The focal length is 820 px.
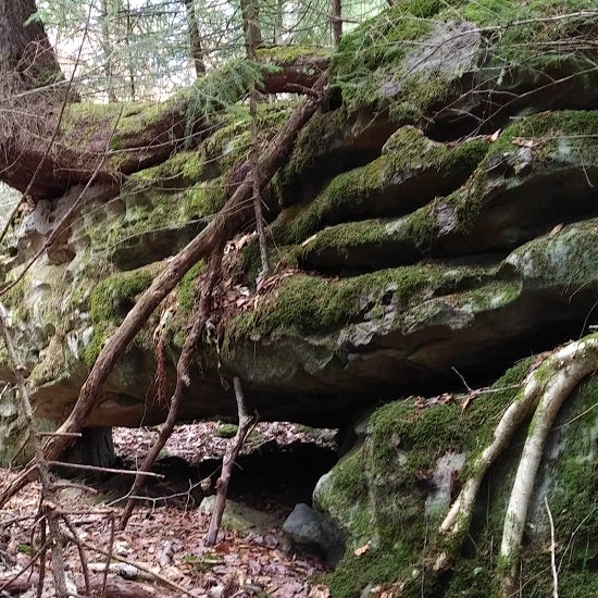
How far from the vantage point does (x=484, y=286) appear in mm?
6400

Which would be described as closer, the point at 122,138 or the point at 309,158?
the point at 309,158

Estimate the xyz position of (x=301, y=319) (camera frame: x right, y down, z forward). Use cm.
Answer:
(1, 19, 710)

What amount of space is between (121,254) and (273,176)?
204 cm

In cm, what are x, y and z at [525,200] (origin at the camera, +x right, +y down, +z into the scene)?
(158, -66, 640)

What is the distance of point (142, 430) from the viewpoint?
36.2 ft

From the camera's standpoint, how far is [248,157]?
26.7 ft

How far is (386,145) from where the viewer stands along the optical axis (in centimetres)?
721

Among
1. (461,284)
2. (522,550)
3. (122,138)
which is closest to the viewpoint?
(522,550)

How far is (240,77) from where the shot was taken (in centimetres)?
798

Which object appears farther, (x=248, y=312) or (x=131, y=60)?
(x=131, y=60)

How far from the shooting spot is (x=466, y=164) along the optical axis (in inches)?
264

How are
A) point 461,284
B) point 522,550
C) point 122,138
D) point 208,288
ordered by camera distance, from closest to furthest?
point 522,550, point 461,284, point 208,288, point 122,138

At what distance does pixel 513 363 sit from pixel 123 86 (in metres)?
5.73

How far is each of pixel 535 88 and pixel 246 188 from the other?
101 inches

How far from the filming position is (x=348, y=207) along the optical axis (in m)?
7.39

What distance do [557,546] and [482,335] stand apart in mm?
1739

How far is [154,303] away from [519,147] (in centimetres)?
349

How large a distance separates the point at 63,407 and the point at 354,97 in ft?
15.8

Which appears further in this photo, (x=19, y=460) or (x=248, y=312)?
(x=19, y=460)

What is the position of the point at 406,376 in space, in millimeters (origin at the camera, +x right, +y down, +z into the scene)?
(858, 657, 6914)

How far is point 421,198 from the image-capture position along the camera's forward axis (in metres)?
7.04

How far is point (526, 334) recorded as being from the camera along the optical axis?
641cm
